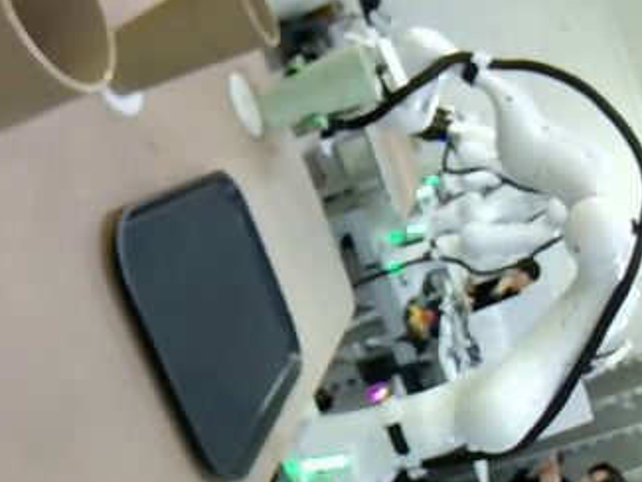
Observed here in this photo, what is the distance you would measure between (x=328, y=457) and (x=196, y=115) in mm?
595

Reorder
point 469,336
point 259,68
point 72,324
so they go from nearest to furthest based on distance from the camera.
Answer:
point 72,324 < point 259,68 < point 469,336

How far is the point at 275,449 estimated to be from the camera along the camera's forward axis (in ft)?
2.456

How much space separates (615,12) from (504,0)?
808mm

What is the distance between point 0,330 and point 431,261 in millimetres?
2299

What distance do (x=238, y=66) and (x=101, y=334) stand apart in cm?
65.8

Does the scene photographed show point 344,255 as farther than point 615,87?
No

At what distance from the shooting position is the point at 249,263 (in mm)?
855

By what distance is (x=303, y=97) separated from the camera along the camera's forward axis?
108.6 cm

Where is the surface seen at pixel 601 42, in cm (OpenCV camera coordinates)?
(203.1, -148.8, 488.8)

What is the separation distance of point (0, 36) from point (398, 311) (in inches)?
95.16

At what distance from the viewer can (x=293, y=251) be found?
3.426ft

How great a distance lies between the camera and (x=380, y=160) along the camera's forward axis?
2434mm

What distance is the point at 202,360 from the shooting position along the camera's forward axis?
2.157 feet

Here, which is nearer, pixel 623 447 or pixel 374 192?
pixel 374 192

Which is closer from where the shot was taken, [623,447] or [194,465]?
[194,465]

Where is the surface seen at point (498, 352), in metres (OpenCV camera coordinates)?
(0.681, 0.417, 2.678)

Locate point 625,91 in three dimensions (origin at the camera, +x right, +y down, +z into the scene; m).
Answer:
(2.212, -1.134, 4.909)

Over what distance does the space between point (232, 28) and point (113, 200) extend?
180 millimetres

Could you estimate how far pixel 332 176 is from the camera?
3.085 m

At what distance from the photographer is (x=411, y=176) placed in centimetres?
294.8

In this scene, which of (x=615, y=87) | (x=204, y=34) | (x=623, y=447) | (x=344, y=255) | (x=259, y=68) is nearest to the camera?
(x=204, y=34)

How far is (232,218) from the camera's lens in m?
0.848
